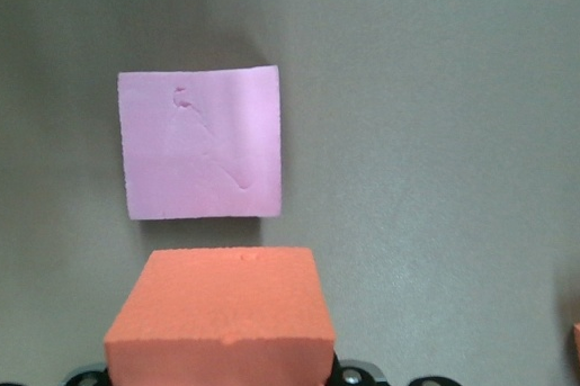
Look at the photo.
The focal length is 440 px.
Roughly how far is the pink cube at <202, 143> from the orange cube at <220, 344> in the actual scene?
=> 3.4 inches
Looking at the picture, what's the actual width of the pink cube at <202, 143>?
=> 2.6 inches
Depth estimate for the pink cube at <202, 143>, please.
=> 6.9 inches
